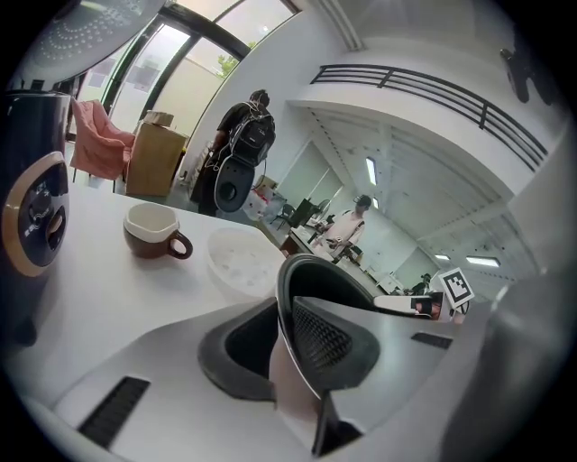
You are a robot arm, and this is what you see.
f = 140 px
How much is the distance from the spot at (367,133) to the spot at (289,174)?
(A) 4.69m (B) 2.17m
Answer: (B)
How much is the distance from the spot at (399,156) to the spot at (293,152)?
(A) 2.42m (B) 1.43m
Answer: (A)
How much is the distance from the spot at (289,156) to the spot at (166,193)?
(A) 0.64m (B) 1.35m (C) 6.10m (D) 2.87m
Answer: (D)
